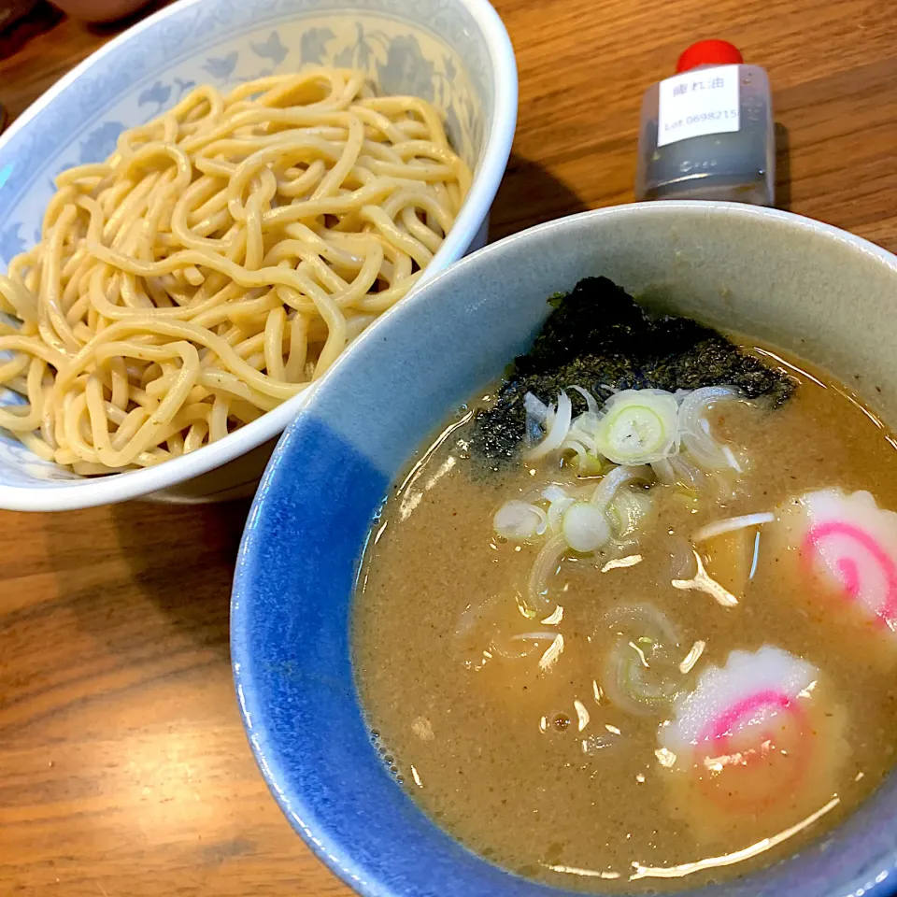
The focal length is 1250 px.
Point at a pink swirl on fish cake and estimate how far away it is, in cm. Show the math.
Location: (762, 747)
Endpoints: (740, 810), (770, 689)
Span in the image = √((770 − 740)² + (810 − 689)²) = 125 px
Physical span ≈ 2.9 cm
Depth = focal length × physical span ÷ span in the image = 1250 × 2.9 ÷ 125 = 29.0 cm
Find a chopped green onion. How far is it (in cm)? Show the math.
Location: (639, 427)
Endpoints: (596, 445), (678, 409)
Span in the image = √((678 − 596)² + (445 − 409)²) = 90 px
Physical span ≈ 2.3 cm
Depth = focal length × physical span ÷ span in the image = 1250 × 2.3 ÷ 90 = 31.9 cm
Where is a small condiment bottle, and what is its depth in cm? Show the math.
Location: (708, 130)
Endpoints: (697, 197), (723, 40)
Span in the image = √((723 − 697)² + (197 − 40)²) = 159 px
Physical span ≈ 5.0 cm
Depth = focal length × physical span ÷ span in the image = 1250 × 5.0 ÷ 159 = 39.3 cm
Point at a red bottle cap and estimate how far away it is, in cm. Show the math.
Location: (709, 55)
Endpoints: (676, 64), (739, 51)
Span in the image = √((739 − 676)² + (64 − 51)²) = 64 px
Physical span ≈ 2.1 cm
Depth = focal length × physical span ÷ span in the image = 1250 × 2.1 ÷ 64 = 41.0 cm
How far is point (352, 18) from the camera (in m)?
0.435
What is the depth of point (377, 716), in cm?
31.1
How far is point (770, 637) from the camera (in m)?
0.300
